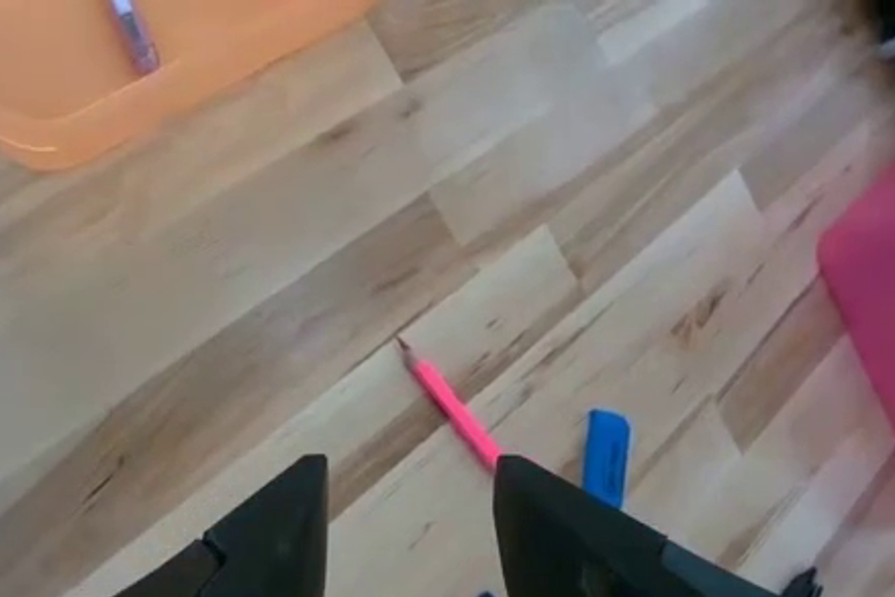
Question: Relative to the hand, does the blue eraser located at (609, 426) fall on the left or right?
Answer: Right

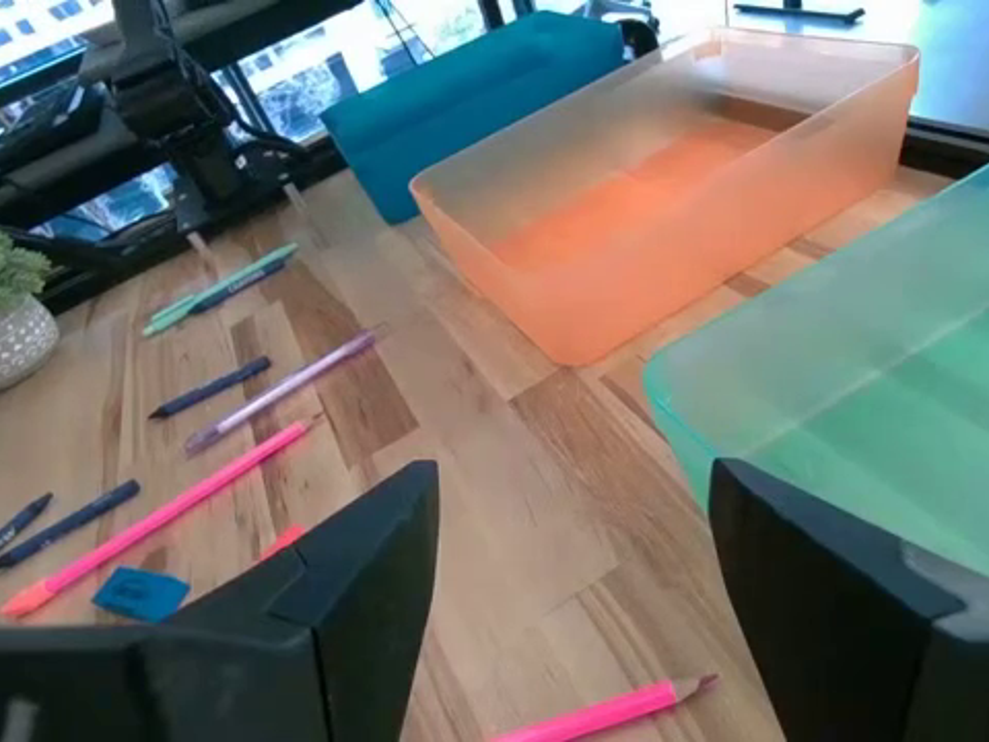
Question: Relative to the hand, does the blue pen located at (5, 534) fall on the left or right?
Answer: Left

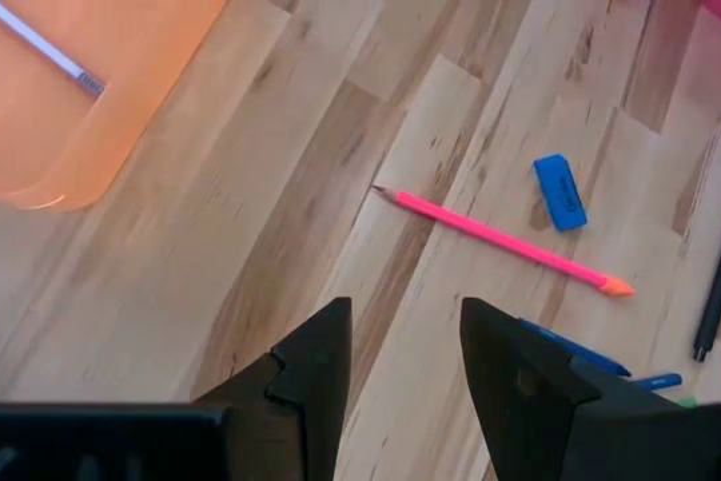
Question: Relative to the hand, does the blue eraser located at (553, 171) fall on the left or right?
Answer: Right

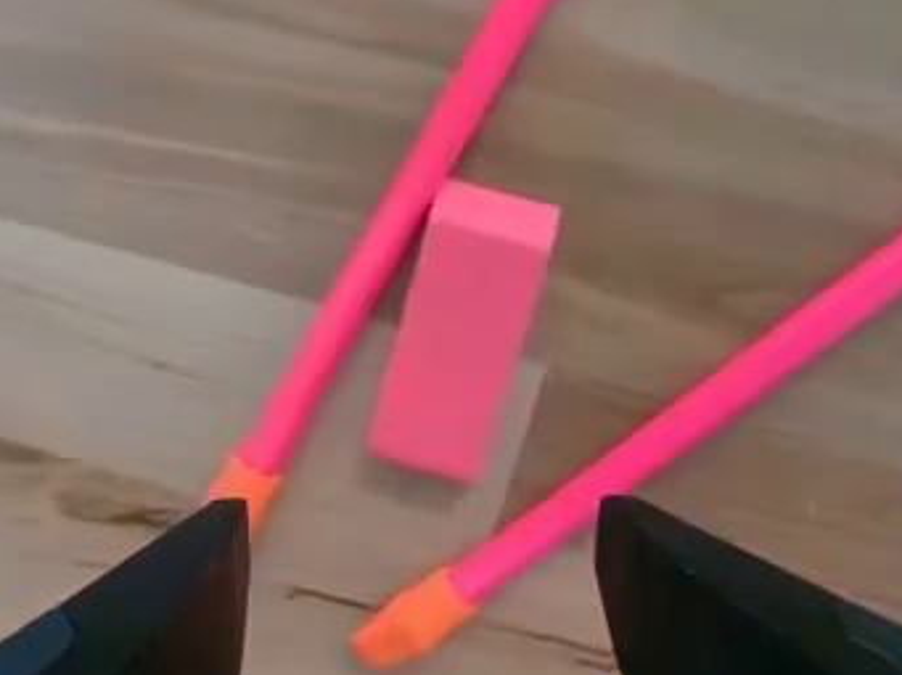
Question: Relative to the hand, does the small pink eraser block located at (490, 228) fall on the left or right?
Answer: Right

